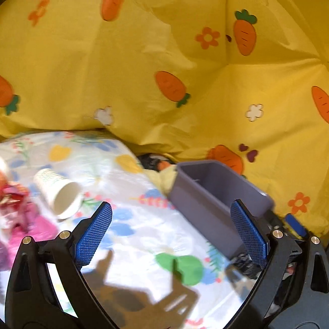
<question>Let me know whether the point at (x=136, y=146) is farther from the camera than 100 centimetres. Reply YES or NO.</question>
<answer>NO</answer>
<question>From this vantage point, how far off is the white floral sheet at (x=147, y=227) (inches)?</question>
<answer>10.2 inches</answer>
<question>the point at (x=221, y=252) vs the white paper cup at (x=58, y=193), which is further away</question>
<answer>the point at (x=221, y=252)</answer>
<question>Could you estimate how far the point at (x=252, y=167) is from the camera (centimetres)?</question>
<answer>49.3 centimetres</answer>
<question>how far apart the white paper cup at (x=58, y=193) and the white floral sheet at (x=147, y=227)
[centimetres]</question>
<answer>16.1 centimetres</answer>
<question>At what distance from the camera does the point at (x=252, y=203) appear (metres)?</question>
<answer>0.396 metres</answer>
